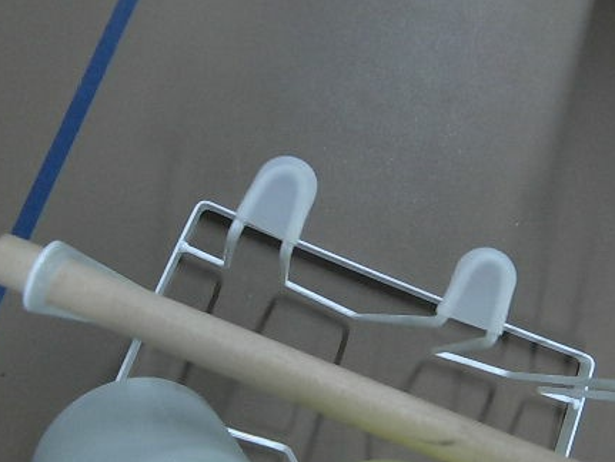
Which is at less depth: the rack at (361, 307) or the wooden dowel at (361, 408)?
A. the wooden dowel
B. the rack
A
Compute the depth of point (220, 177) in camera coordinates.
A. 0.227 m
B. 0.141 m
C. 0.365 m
C
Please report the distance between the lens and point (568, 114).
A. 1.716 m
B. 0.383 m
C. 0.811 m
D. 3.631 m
B
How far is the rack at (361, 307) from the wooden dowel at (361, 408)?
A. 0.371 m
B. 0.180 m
B
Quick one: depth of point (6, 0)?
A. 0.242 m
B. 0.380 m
B
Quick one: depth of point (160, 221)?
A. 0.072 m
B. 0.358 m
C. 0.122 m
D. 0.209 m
B
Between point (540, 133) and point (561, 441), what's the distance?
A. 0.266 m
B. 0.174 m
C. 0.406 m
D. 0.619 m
B
